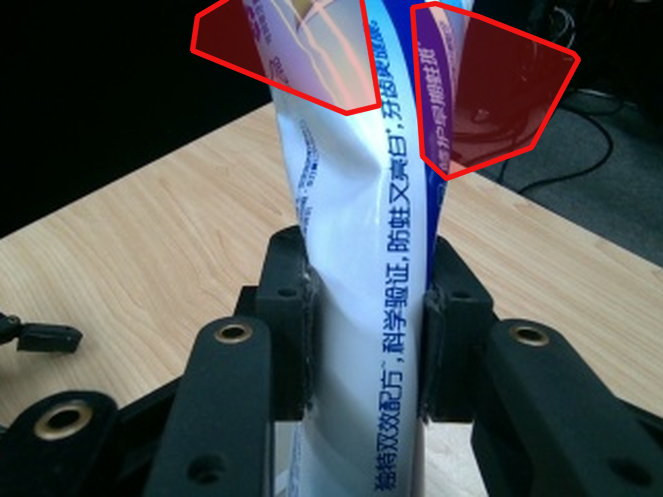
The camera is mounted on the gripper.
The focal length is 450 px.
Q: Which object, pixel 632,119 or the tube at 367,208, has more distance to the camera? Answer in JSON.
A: {"value": "pixel 632,119"}
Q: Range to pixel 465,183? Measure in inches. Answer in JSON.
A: {"value_in": 17.5}
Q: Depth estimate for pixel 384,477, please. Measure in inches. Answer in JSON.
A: {"value_in": 3.3}
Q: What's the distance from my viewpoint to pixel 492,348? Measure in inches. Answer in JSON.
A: {"value_in": 2.8}
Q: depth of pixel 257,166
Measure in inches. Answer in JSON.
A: {"value_in": 19.0}
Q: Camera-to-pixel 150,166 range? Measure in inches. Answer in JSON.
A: {"value_in": 19.4}
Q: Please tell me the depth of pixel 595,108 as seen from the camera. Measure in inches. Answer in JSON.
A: {"value_in": 64.3}
